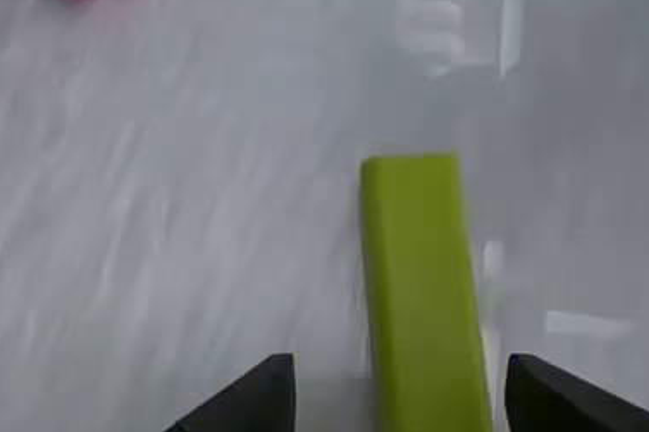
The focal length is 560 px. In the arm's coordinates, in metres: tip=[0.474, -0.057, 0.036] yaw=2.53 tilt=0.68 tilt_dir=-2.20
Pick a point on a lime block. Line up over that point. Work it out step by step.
Lime block: pixel (427, 307)
Where the gripper would land: (383, 402)
Offset right in the picture ≈ 0.011 m
Offset up in the picture ≈ 0.022 m
Picture right, in the arm's axes = (cos(yaw), sin(yaw)) = (cos(2.53), sin(2.53)) = (-0.819, 0.574)
Picture up, in the arm's axes = (-sin(yaw), cos(yaw)) = (-0.574, -0.819)
Move = offset right · picture right + offset up · picture up = 0.011 · (-0.819, 0.574) + 0.022 · (-0.574, -0.819) = (-0.022, -0.012) m
Target = tip + move = (0.474, -0.057) + (-0.022, -0.012) = (0.452, -0.069) m
Length of the move = √((-0.022)² + (-0.012)²) = 0.025 m
Already lined up (within 0.02 m)? 0.025 ≥ 0.02, so no
